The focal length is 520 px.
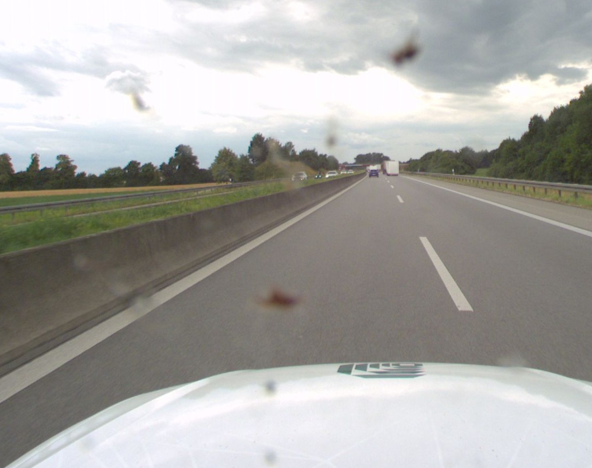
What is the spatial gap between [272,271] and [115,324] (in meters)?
2.79

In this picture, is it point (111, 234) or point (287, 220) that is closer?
point (111, 234)

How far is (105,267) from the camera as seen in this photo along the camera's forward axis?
6.66m

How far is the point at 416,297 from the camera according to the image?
239 inches

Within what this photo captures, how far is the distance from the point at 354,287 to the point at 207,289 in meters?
1.85

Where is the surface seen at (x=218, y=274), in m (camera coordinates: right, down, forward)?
(-1.08, 0.55, 8.15)

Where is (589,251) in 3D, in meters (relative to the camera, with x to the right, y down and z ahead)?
(5.06, 0.32, 8.44)

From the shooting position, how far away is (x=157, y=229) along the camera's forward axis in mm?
8102

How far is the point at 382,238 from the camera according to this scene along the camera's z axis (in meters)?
11.2

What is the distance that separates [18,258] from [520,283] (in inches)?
218

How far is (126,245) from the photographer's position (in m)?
7.21

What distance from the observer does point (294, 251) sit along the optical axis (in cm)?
998

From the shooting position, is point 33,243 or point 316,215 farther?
point 316,215

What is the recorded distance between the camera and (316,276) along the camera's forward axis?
298 inches

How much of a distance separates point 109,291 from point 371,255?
420 cm

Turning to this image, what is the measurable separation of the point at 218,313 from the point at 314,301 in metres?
1.06

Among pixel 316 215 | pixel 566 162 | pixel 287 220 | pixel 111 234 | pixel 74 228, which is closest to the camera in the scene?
pixel 111 234

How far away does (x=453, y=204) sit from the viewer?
793 inches

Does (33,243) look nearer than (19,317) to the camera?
No

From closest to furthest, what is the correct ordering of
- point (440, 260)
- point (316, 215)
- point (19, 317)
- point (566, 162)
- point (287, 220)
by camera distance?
1. point (19, 317)
2. point (440, 260)
3. point (287, 220)
4. point (316, 215)
5. point (566, 162)

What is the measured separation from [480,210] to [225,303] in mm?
13232

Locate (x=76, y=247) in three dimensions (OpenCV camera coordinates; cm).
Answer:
(-233, 10, 616)

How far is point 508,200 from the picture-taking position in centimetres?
2139
